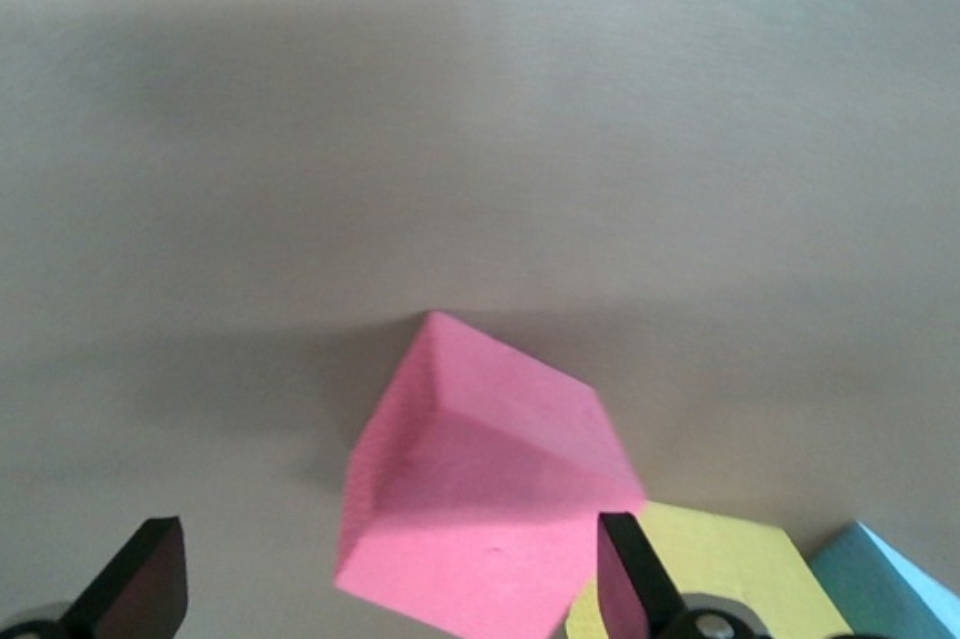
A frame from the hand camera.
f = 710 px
(1) Should the gripper move up or down in the image if it needs to get away from the pink block at (489, 463)?
A) down
B) up
Solution: A)
(2) Is it the yellow block at (727, 557) or the light blue block at (877, 587) that is farther from the gripper's fingertips?
A) the yellow block
B) the light blue block
Solution: B)
(3) For the yellow block at (727, 557), the stationary target, which direction must the pink block at (489, 463) be moved horizontally in the image?
A) right
B) left
Solution: A)
